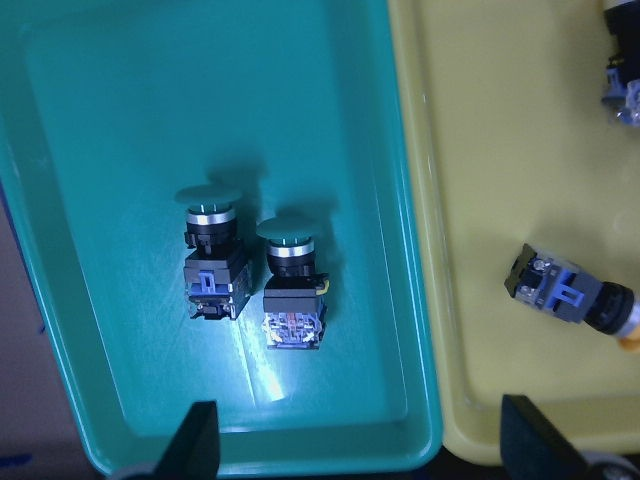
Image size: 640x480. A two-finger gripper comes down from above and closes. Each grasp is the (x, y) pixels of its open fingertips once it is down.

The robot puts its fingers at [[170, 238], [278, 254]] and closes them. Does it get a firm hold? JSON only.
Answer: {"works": true}

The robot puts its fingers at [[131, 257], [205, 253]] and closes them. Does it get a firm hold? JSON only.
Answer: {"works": false, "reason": "finger_hits_object"}

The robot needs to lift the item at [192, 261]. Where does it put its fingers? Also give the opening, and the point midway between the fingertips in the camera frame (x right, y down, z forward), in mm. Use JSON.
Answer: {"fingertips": [[185, 247], [262, 246]], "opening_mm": 50, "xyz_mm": [-62, 4, 294]}

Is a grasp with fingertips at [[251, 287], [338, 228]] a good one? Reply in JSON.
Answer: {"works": false, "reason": "blocked"}

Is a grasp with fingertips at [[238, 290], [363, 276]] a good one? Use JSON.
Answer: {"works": false, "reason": "blocked"}

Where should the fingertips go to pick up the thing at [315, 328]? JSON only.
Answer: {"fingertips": [[263, 279], [339, 286]]}

